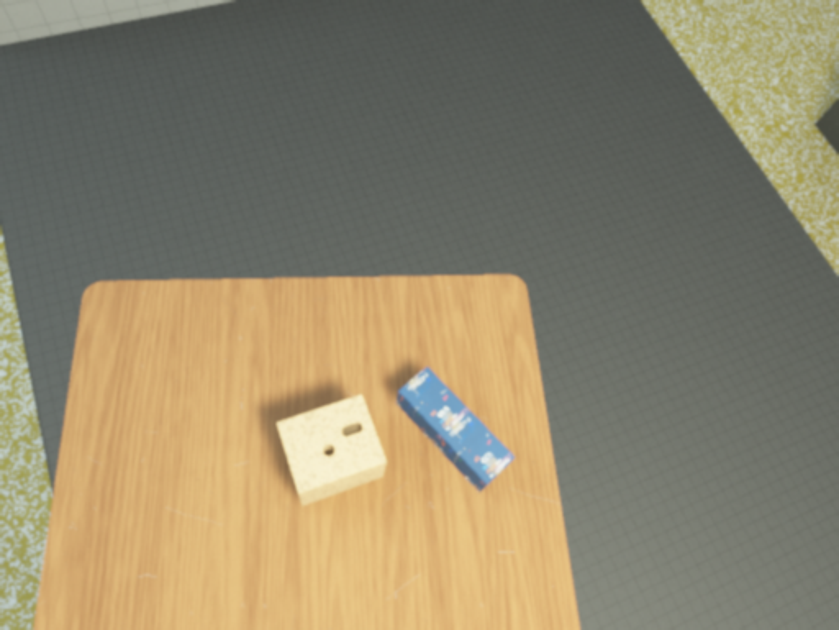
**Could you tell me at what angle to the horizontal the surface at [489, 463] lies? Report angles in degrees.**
Around 1°.

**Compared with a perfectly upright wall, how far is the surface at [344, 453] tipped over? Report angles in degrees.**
Around 89°.

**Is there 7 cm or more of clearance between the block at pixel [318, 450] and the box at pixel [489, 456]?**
No.

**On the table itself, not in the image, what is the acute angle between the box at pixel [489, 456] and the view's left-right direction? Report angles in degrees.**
Around 47°.

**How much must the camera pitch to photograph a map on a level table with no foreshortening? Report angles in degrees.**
Around 26°.

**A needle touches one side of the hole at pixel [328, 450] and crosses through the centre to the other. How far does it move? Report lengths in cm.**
Around 1 cm.

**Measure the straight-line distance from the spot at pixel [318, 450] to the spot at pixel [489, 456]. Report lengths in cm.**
Around 14 cm.

